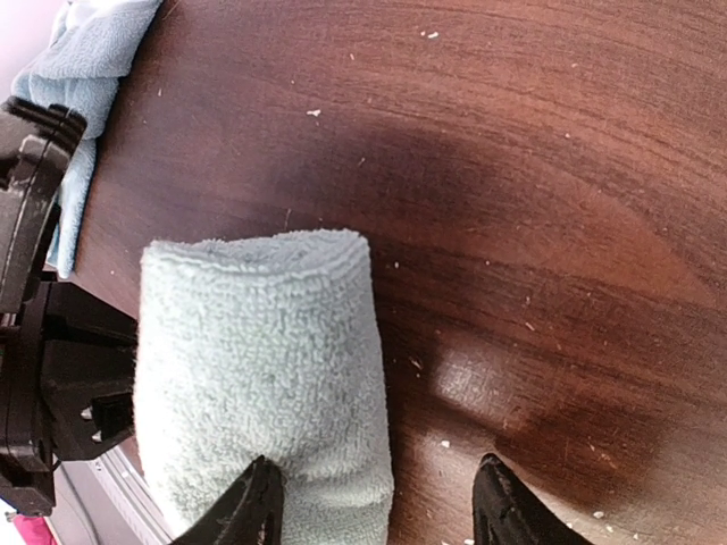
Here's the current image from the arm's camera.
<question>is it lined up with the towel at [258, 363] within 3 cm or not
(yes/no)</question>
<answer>no</answer>
